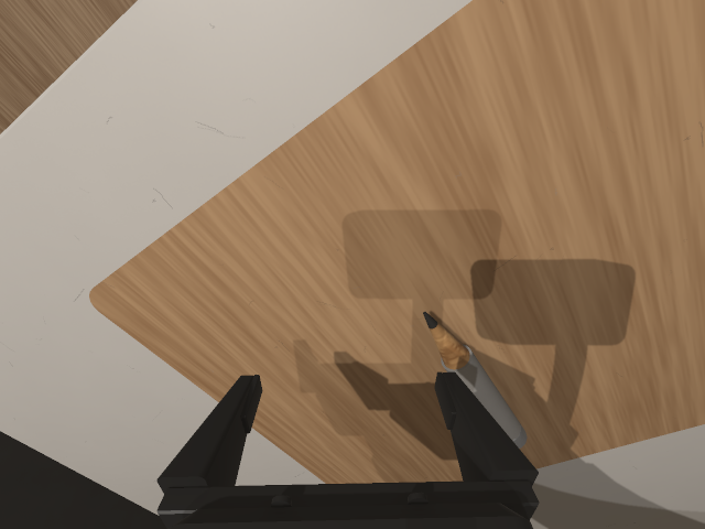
<question>How far is the marker at x=475, y=379 from me, looking through this camera? In mm, please. Answer in a sentence.</question>
<answer>The photo places the marker at x=475, y=379 at a depth of 169 mm.</answer>
<question>What's the z-distance of point x=371, y=246 from the camera? In mm, please. Answer in a sentence.</question>
<answer>In this image, the depth of point x=371, y=246 is roughly 150 mm.</answer>
<question>the depth at point x=96, y=351? In mm, please. Answer in a sentence.</question>
<answer>The distance between the lens and point x=96, y=351 is 192 mm.</answer>
<question>From where the camera stands, is point x=10, y=499 or point x=111, y=352 closer? Answer in a sentence.</question>
<answer>Comparing point x=10, y=499 and point x=111, y=352, the smaller distance from the camera belongs to point x=111, y=352.</answer>
<question>distance from camera to point x=142, y=283? In mm, please. Answer in a sentence.</question>
<answer>Measured from the camera, point x=142, y=283 is 165 mm away.</answer>
<question>For this image, is the camera closer to point x=320, y=54 or not, when compared with point x=125, y=412?</question>
<answer>Yes</answer>
<question>Estimate the distance that separates the marker at x=475, y=379 and point x=320, y=54. In mm, please. Answer in a sentence.</question>
<answer>The direct distance between the marker at x=475, y=379 and point x=320, y=54 works out to 175 mm.</answer>
